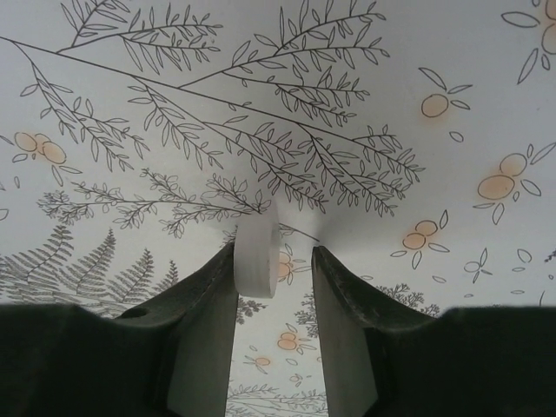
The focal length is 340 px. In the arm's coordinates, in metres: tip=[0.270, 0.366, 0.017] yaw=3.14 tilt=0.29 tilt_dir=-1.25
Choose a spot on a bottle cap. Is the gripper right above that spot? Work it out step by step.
Bottle cap: pixel (256, 256)
Going straight down, the gripper lands at: (275, 251)
Gap right in the image ≈ -0.005 m
Gap up in the image ≈ 0.012 m
Image right, in the arm's axes = (cos(yaw), sin(yaw)) = (cos(3.14), sin(3.14)) = (-1.000, 0.002)
Image up, in the arm's axes = (-sin(yaw), cos(yaw)) = (-0.002, -1.000)
Move = gap right × image right + gap up × image up = -0.005 × (-1.000, 0.002) + 0.012 × (-0.002, -1.000) = (0.005, -0.012) m
Goal = tip + move = (0.270, 0.366) + (0.005, -0.012) = (0.275, 0.354) m
Distance to move = √(0.005² + (-0.012)²) = 0.013 m
Lined up (within 0.02 m)? 0.013 < 0.02, so yes
